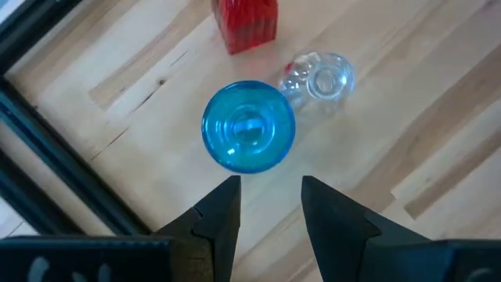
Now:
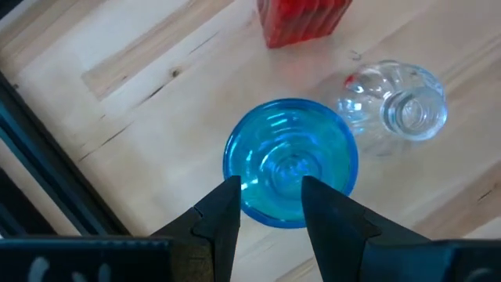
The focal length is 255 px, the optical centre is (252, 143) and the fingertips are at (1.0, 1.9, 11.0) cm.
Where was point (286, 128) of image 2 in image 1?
[242, 101]
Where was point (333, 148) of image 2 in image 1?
[275, 110]
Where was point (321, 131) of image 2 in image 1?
[266, 100]
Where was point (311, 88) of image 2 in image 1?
[266, 81]
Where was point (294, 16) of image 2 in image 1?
[240, 28]
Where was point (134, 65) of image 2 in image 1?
[129, 79]
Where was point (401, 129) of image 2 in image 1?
[320, 93]
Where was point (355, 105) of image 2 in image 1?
[294, 84]
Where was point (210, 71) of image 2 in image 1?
[189, 77]
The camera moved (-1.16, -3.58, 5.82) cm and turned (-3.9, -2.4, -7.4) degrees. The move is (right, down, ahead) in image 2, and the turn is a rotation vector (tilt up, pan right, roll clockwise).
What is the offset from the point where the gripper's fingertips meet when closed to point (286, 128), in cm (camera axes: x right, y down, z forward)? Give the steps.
Match in image 1: (242, 101)
Lens distortion: small
With the camera's turn undone = (242, 101) rotated by (3.9, 2.4, 7.4) degrees = (259, 83)
Parallax in y = 83 - 128 = -45 px
Pixels from centre = 83 - 143 = -60 px
Depth = (focal length · move down - pixels from centre · move ahead) / parallax = (255 · (-3.58) - (-60) · 5.82) / (-45) = (-912.9 - (-349.2)) / (-45) = -563.7 / (-45) = 12.5 cm
Right of the camera = (x - centre x) · depth / focal length = (286 - 252) · 12.5 / 255 = 1.7 cm
Down from the camera = (y - centre y) · depth / focal length = (128 - 143) · 12.5 / 255 = -0.7 cm
Offset = (right, down, depth) - fingertips = (1.7, -0.7, 12.5) - (1.0, 1.9, 11.0) = (0.7, -2.6, 1.5) cm
Between the fingers? no
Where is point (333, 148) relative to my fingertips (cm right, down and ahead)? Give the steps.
Match in image 1: (275, 110)
Lens distortion: small
With the camera's turn undone = (275, 110) rotated by (3.9, 2.4, 7.4) degrees = (291, 96)
Parallax in y = 96 - 148 = -52 px
Pixels from centre = 96 - 143 = -47 px
Depth = (focal length · move down - pixels from centre · move ahead) / parallax = (255 · (-3.58) - (-47) · 5.82) / (-52) = (-912.9 - (-273.54)) / (-52) = -639.36 / (-52) = 12.3 cm
Right of the camera = (x - centre x) · depth / focal length = (333 - 252) · 12.3 / 255 = 3.9 cm
Down from the camera = (y - centre y) · depth / focal length = (148 - 143) · 12.3 / 255 = 0.2 cm
Offset = (right, down, depth) - fingertips = (3.9, 0.2, 12.3) - (1.0, 1.9, 11.0) = (2.9, -1.7, 1.3) cm
Between the fingers? no
